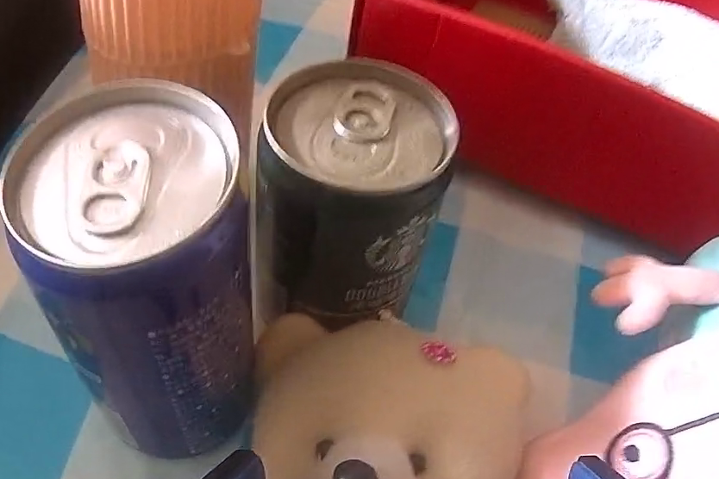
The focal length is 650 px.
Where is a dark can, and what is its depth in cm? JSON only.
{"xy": [358, 139], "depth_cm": 16.4}
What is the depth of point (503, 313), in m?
0.26
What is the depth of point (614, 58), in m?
0.31
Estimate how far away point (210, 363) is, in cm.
15.4
